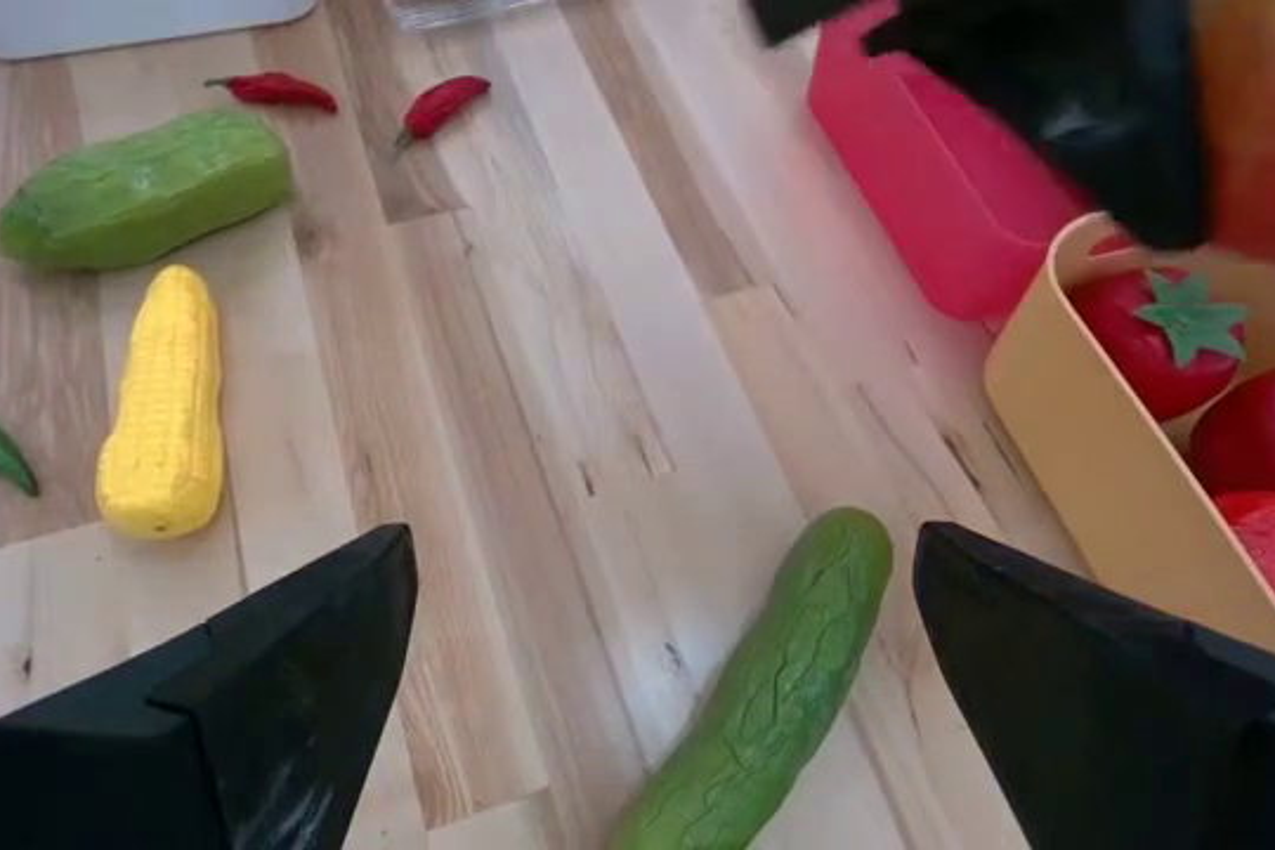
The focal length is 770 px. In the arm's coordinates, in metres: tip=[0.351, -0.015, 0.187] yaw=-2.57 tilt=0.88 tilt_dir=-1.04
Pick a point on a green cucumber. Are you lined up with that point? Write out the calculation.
Green cucumber: at (775, 674)
Where the gripper would land, going straight down: (599, 745)
Error right in the image ≈ 0.055 m
Error up in the image ≈ 0.018 m
Image right, in the arm's axes = (cos(yaw), sin(yaw)) = (cos(-2.57), sin(-2.57)) = (-0.841, -0.541)
Image up, in the arm's axes = (-sin(yaw), cos(yaw)) = (0.541, -0.841)
Move = error right × image right + error up × image up = 0.055 × (-0.841, -0.541) + 0.018 × (0.541, -0.841) = (-0.037, -0.045) m
Goal = tip + move = (0.351, -0.015) + (-0.037, -0.045) = (0.314, -0.060) m
Distance to move = √((-0.037)² + (-0.045)²) = 0.058 m
Lined up (within 0.02 m)? 0.058 ≥ 0.02, so no
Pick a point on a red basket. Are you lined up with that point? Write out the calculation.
Red basket: at (940, 166)
Where the gripper would land, going straight down: (599, 745)
Error right in the image ≈ 0.143 m
Error up in the image ≈ 0.226 m
Image right, in the arm's axes = (cos(yaw), sin(yaw)) = (cos(-2.57), sin(-2.57)) = (-0.841, -0.541)
Image up, in the arm's axes = (-sin(yaw), cos(yaw)) = (0.541, -0.841)
Move = error right × image right + error up × image up = 0.143 × (-0.841, -0.541) + 0.226 × (0.541, -0.841) = (0.002, -0.267) m
Goal = tip + move = (0.351, -0.015) + (0.002, -0.267) = (0.353, -0.282) m
Distance to move = √(0.002² + (-0.267)²) = 0.267 m
Lined up (within 0.02 m)? 0.267 ≥ 0.02, so no
